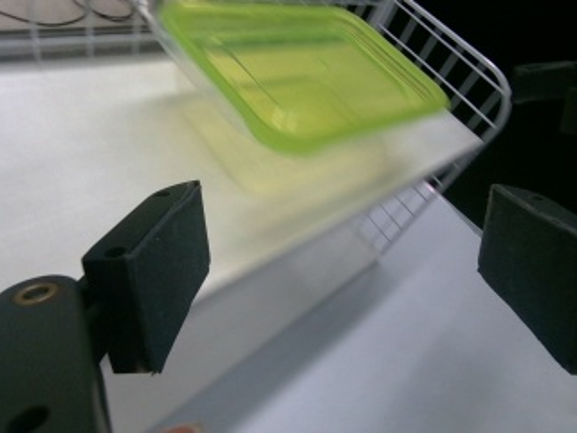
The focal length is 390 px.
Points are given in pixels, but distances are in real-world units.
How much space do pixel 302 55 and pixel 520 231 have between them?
189 millimetres

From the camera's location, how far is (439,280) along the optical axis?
1.634ft

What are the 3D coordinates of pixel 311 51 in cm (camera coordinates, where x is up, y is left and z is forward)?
(10.4, -1.5, 24.6)

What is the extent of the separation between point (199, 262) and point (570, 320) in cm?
8.2

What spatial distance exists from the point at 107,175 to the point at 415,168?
19.7cm

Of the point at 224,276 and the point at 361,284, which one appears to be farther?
the point at 361,284

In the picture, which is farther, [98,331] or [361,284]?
[361,284]

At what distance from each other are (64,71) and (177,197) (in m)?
0.176

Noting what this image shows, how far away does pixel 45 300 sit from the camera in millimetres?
67

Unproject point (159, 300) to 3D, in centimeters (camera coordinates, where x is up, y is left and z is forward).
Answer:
(-1.6, 2.5, 7.8)

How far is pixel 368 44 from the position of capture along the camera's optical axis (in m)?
0.269

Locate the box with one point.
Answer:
(298, 73)

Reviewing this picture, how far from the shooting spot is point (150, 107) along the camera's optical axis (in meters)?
0.222

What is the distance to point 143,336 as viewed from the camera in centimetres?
7.3

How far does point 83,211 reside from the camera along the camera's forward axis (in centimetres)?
17.1

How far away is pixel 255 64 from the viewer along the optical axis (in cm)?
21.6

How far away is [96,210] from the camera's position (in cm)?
17.3

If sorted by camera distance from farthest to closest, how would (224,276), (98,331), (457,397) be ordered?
1. (457,397)
2. (224,276)
3. (98,331)
